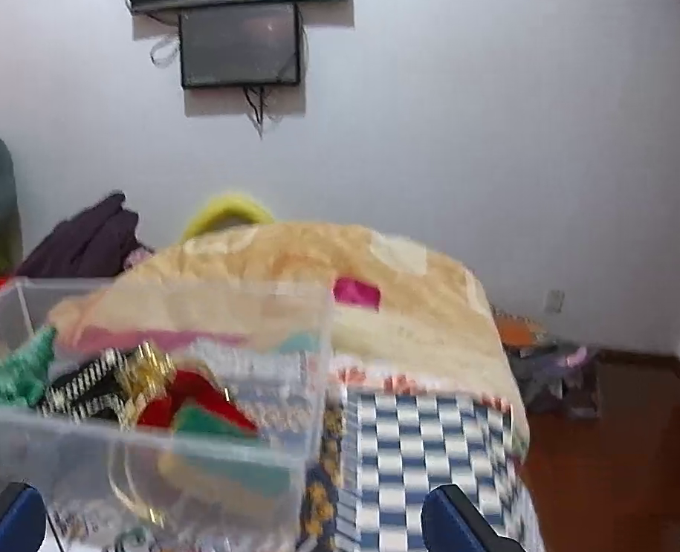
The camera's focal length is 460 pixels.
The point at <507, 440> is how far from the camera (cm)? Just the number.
31
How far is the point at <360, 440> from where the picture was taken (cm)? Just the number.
28
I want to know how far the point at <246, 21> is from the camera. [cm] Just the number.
134
